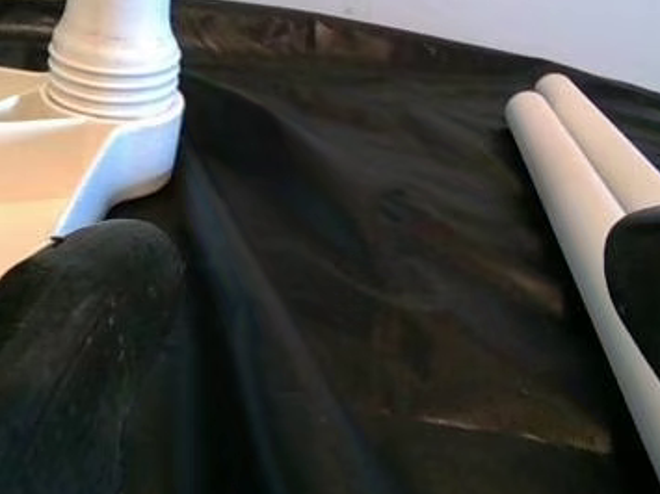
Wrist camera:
Comparing the spot at pixel 547,314 and the spot at pixel 512,409, the more distant object is the spot at pixel 547,314.
Judging by eye, the spot at pixel 545,491 is eighteen centimetres from the camera.
Depth comparison of the spot at pixel 577,314 and the spot at pixel 270,333: the farther is the spot at pixel 577,314.
Taking depth into account, the spot at pixel 545,491 and the spot at pixel 341,301 are eight centimetres apart.
Of the spot at pixel 341,301 and the spot at pixel 333,125, the one sitting further away is the spot at pixel 333,125.
